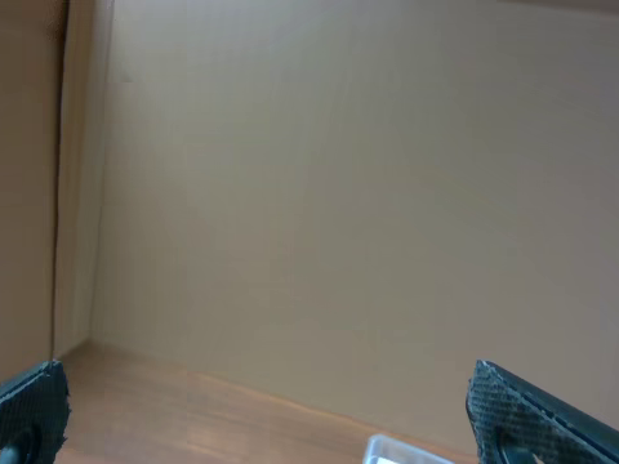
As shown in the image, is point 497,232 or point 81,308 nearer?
point 497,232

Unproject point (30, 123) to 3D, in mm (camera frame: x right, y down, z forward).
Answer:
(-440, -172, 618)

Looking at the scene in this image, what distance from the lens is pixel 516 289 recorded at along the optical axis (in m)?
0.715

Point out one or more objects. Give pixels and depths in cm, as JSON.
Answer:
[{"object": "tan wall", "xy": [374, 193], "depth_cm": 72.0}]

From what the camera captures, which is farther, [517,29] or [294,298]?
[294,298]

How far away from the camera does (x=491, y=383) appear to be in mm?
89

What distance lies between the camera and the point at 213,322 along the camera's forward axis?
2.708 feet

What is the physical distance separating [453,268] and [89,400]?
2.222ft

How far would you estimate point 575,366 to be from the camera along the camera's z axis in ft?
2.382

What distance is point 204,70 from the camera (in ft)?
2.373

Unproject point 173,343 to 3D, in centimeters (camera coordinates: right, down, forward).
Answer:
(-28.5, 23.4, 85.2)

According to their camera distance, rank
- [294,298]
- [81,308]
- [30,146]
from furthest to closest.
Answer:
[81,308] → [294,298] → [30,146]

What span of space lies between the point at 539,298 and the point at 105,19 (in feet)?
2.922

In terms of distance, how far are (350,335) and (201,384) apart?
1.038ft

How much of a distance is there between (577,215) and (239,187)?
546 mm

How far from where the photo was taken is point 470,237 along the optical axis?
710mm

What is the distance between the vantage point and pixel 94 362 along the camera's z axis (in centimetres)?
81.6

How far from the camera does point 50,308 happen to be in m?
0.748
